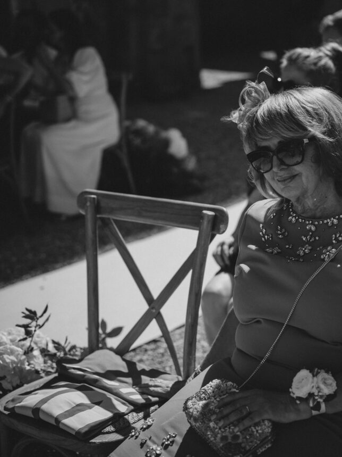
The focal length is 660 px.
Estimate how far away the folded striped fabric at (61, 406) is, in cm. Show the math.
Endpoints: (5, 405), (133, 409)
Physical span ≈ 39.7 cm
Apparent span = √((133 - 5)² + (409 - 405)²) = 128 px
Distance from the camera = focal length · physical span / apparent span = 660 · 39.7 / 128 = 204.7 cm
